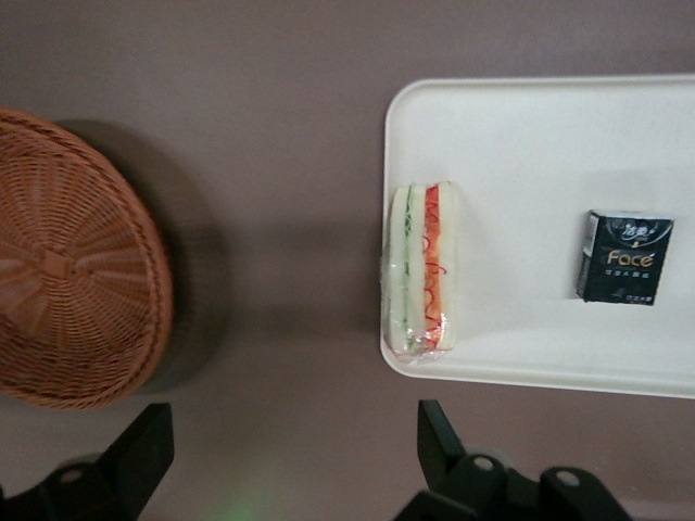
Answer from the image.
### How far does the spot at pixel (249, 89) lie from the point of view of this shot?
~36.2 cm

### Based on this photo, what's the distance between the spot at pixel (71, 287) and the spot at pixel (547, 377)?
~48.2 cm

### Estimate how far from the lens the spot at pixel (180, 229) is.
~41.0 cm

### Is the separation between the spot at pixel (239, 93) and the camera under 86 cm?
yes

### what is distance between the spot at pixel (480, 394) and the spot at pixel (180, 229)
~33.5 cm

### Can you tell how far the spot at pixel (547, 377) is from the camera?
~39.4 cm

